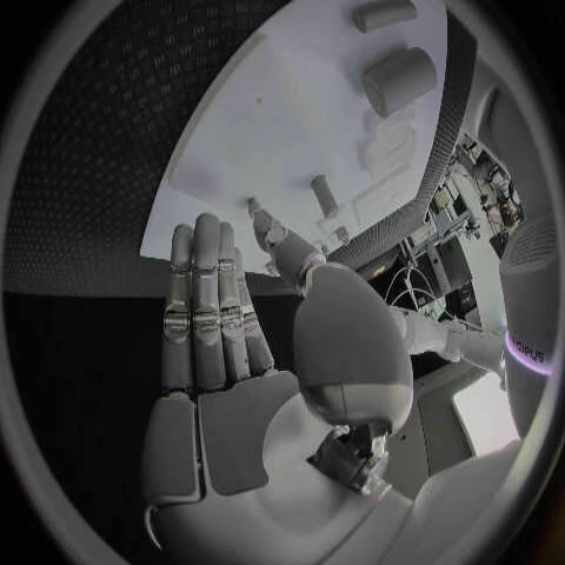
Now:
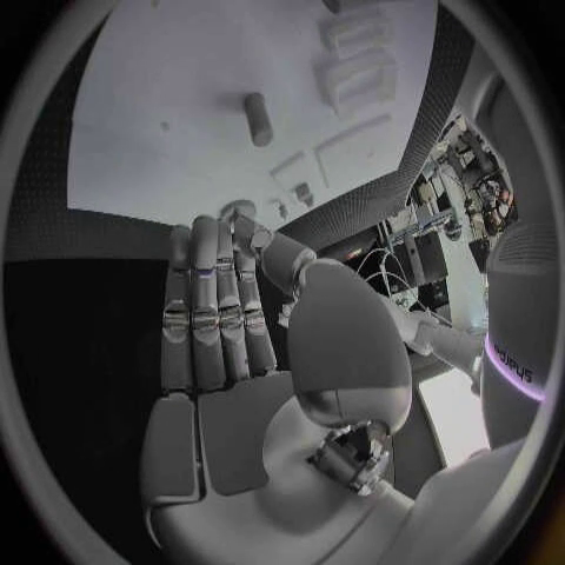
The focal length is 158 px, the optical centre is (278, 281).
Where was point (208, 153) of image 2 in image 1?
[276, 215]
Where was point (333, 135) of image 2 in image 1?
[367, 189]
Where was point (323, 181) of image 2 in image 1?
[356, 222]
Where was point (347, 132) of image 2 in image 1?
[377, 184]
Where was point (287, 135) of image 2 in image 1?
[334, 196]
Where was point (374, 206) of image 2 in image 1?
[397, 229]
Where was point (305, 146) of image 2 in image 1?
[346, 200]
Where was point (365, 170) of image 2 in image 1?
[389, 206]
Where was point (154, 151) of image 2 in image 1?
[236, 215]
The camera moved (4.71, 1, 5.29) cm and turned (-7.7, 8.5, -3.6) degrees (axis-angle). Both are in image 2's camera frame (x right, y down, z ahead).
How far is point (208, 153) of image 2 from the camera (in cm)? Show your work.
Match in image 1: (276, 215)
Lens distortion: too large to triangulate
Estimated depth ≈ 13.6 cm
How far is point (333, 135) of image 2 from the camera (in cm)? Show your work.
Match in image 1: (367, 189)
Lens distortion: too large to triangulate
Estimated depth ≈ 16.1 cm
